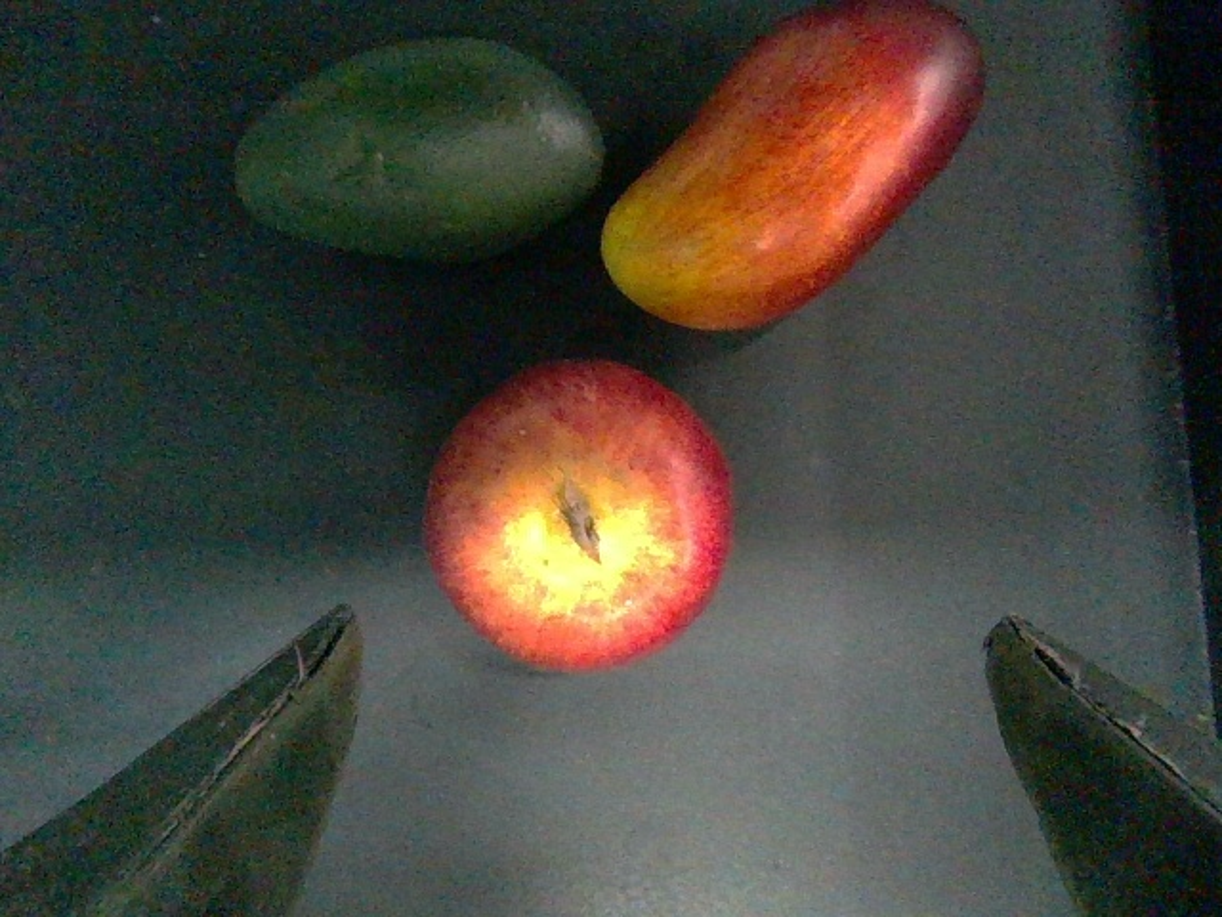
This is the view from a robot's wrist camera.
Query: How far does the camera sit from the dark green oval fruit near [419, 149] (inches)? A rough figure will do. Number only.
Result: 7
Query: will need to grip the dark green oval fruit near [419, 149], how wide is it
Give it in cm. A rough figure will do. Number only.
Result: 5
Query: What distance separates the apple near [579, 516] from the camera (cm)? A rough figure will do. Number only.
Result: 16
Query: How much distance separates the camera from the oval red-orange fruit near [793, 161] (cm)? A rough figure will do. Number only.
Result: 19
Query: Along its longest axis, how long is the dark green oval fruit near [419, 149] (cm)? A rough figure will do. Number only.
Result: 10
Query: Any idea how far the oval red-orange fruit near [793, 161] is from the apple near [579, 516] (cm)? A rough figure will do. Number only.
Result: 11
